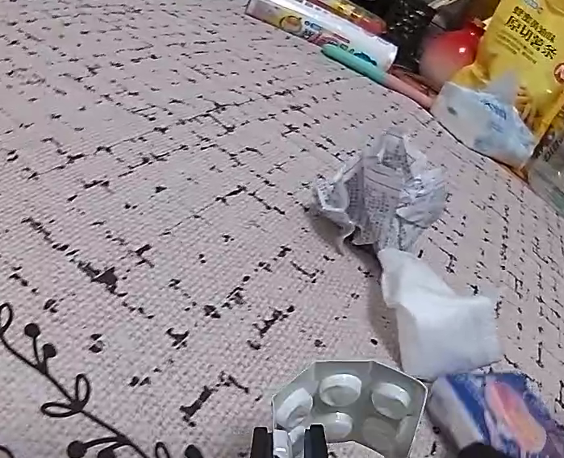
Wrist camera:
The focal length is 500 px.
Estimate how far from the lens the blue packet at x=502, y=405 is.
~0.184 m.
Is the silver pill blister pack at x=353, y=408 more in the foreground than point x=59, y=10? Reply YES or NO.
YES.
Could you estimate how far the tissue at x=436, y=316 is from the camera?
~0.196 m.
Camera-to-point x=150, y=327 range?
~0.166 m.
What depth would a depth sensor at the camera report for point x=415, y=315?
~0.196 m.
